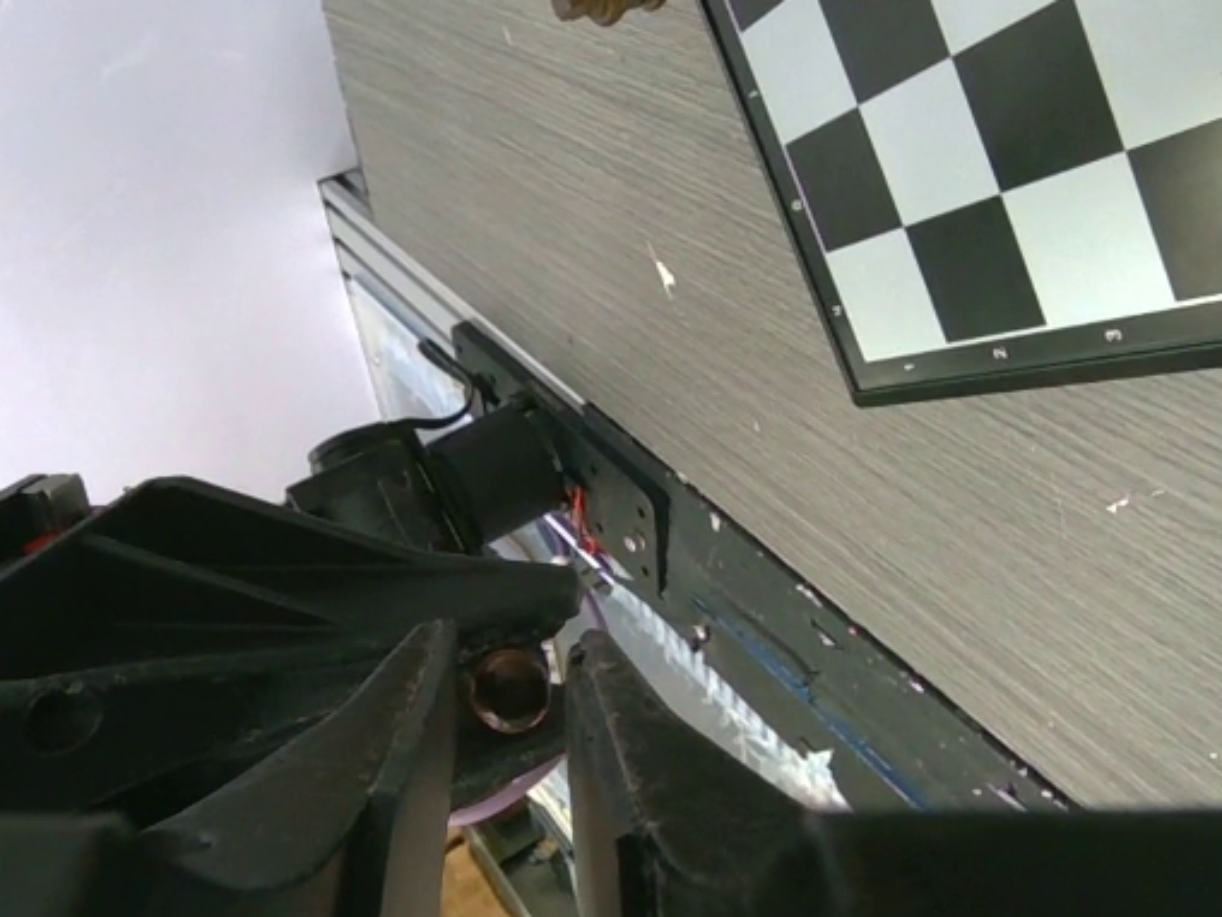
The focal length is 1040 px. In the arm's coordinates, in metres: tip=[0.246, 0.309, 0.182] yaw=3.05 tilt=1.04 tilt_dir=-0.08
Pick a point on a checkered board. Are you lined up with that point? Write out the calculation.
Checkered board: at (1158, 140)
Going straight down, the gripper lands at: (1198, 286)
Gap right in the picture ~ -0.020 m
Gap up in the picture ~ 0.021 m
Picture right, in the arm's axes = (cos(yaw), sin(yaw)) = (cos(3.05), sin(3.05)) = (-0.996, 0.091)
Picture up, in the arm's axes = (-sin(yaw), cos(yaw)) = (-0.091, -0.996)
Move = gap right * picture right + gap up * picture up = -0.020 * (-0.996, 0.091) + 0.021 * (-0.091, -0.996) = (0.018, -0.023) m
Target = tip + move = (0.246, 0.309) + (0.018, -0.023) = (0.264, 0.286) m
Distance to move = sqrt(0.018**2 + (-0.023)**2) = 0.029 m
Lined up (within 0.02 m)? 0.029 >= 0.02, so no
